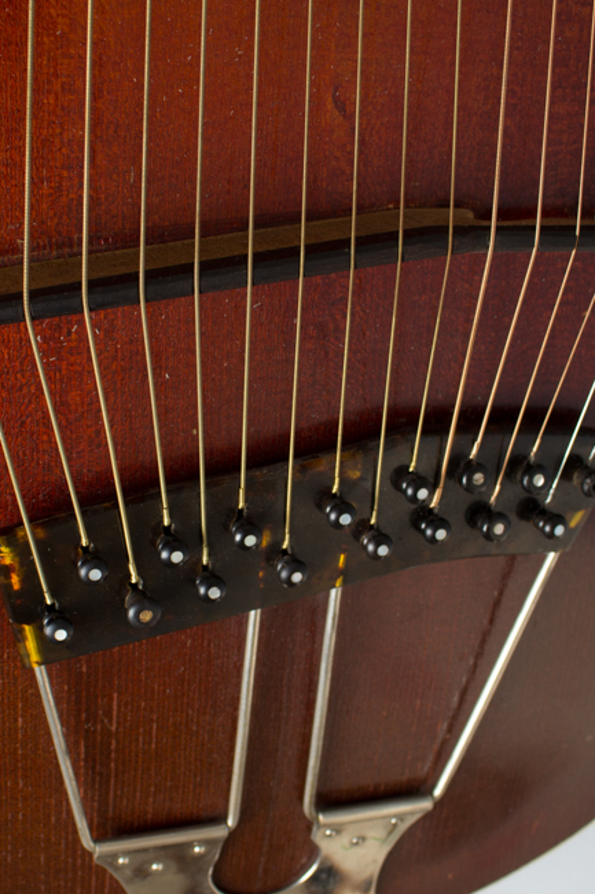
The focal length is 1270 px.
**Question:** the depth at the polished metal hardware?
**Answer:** ~0.326m

